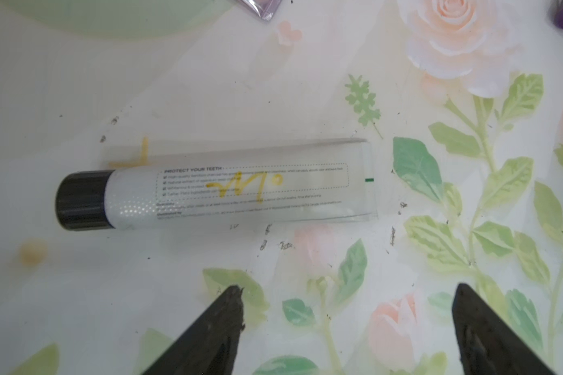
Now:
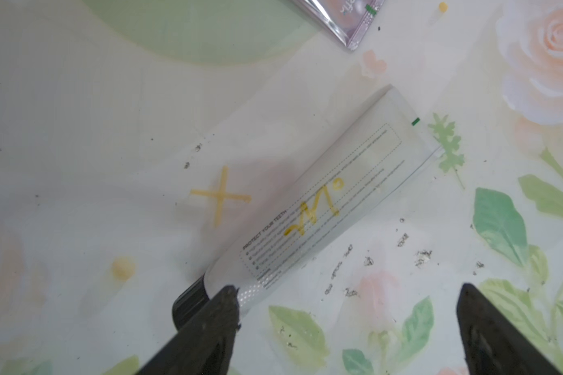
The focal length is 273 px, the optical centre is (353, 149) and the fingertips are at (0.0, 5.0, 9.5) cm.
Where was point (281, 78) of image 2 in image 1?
[198, 49]
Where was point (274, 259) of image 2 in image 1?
[201, 214]
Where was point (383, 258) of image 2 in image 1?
[313, 209]
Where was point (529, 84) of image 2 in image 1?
[428, 46]
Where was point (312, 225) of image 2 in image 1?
[241, 188]
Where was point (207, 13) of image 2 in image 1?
out of view
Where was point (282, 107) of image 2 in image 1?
[202, 76]
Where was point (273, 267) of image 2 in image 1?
[201, 225]
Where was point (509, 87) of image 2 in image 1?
[412, 49]
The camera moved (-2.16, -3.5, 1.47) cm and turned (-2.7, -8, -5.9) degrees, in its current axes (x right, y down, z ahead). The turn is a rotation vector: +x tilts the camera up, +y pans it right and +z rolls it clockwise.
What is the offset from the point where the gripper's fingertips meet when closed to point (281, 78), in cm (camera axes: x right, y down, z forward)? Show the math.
Same point in image 1: (198, 49)
Lens distortion: small
With the camera's turn undone = (198, 49) rotated by (2.7, 8, 5.9) degrees = (253, 28)
Disparity in y = 28 - 78 = -50 px
Pixels from centre = 28 - 149 = -121 px
Depth = (focal length * move down - pixels from centre * move ahead) / disparity = (273 * (-3.5) - (-121) * 1.47) / (-50) = (-955.5 - (-177.87)) / (-50) = -777.63 / (-50) = 15.6 cm
Right of the camera: about -4.1 cm
Down from the camera: about -3.8 cm
Offset = (right, down, depth) - fingertips = (-4.1, -3.8, 15.6) - (0.0, 5.0, 9.5) = (-4.1, -8.8, 6.1) cm
Is that point where the fingertips would close? no
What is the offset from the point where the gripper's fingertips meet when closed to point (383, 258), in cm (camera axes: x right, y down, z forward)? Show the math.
Same point in image 1: (313, 209)
Lens distortion: small
With the camera's turn undone = (313, 209) rotated by (2.7, 8, 5.9) degrees = (346, 193)
Disparity in y = 193 - 258 = -65 px
Pixels from centre = 193 - 149 = 44 px
Depth = (focal length * move down - pixels from centre * move ahead) / disparity = (273 * (-3.5) - 44 * 1.47) / (-65) = (-955.5 - 64.68) / (-65) = -1020.18 / (-65) = 15.7 cm
Right of the camera: about 1.7 cm
Down from the camera: about 5.9 cm
Offset = (right, down, depth) - fingertips = (1.7, 5.9, 15.7) - (0.0, 5.0, 9.5) = (1.7, 0.9, 6.2) cm
Is that point where the fingertips would close? no
